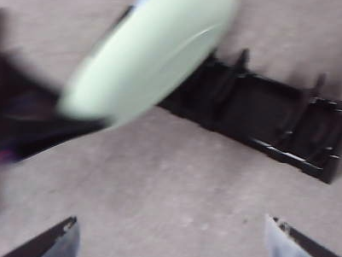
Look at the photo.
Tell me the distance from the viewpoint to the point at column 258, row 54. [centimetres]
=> About 64.3 centimetres.
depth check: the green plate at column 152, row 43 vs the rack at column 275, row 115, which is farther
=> the rack
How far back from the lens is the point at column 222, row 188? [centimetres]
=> It's about 53.9 centimetres away.
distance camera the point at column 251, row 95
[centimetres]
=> Depth: 59.9 centimetres.
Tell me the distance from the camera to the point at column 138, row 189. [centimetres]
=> I'd say 56.7 centimetres.
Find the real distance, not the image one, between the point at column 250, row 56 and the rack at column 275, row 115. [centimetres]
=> It comes to 12.7 centimetres.
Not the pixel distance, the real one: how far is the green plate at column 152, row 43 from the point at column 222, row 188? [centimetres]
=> Close to 26.5 centimetres.
